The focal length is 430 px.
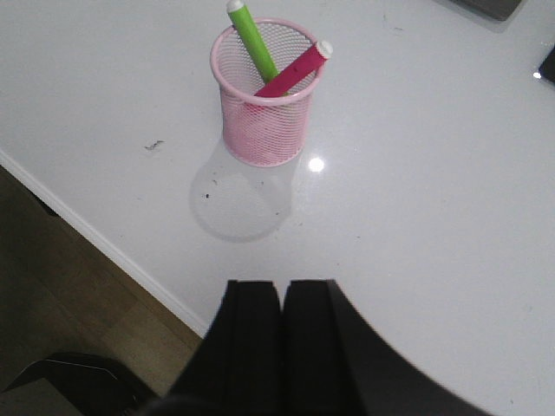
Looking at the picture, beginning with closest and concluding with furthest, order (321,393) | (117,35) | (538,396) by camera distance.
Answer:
(321,393)
(538,396)
(117,35)

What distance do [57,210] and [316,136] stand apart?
244 mm

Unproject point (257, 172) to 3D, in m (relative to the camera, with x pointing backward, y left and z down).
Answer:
(-0.398, 0.016, -0.024)

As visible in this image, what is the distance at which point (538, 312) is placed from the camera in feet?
1.16

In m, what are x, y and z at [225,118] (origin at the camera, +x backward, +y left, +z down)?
(-0.368, 0.043, -0.069)

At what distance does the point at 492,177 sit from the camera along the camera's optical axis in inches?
16.25

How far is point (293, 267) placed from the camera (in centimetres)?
35.8

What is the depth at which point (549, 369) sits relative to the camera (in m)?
0.33

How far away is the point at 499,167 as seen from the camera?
419mm

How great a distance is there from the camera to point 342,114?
0.44 meters

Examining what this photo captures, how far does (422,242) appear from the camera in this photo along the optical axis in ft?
1.24

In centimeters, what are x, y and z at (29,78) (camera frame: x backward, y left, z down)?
(-43.2, 24.6, -12.0)

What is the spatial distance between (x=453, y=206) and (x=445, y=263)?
2.26 inches

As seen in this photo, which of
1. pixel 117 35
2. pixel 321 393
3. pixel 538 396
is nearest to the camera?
pixel 321 393

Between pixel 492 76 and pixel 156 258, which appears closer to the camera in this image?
pixel 156 258

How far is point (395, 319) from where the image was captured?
344 millimetres

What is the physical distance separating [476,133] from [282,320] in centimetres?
40.2

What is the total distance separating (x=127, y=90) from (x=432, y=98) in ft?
1.03

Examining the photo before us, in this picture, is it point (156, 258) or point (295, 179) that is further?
point (295, 179)

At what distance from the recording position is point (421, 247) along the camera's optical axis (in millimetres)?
374

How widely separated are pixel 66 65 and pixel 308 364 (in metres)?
0.45

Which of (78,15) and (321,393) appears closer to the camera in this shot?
(321,393)

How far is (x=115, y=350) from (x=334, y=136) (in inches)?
33.26
